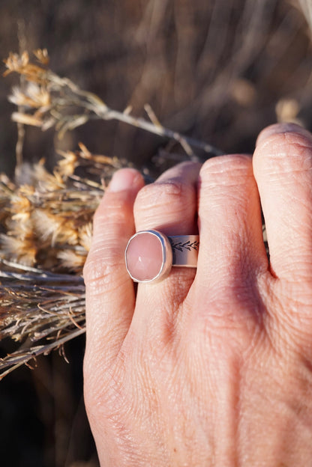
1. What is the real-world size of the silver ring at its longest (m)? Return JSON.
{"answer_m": 0.020}
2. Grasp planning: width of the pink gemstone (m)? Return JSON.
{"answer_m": 0.010}
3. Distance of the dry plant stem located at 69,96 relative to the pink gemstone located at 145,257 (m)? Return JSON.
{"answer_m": 0.074}
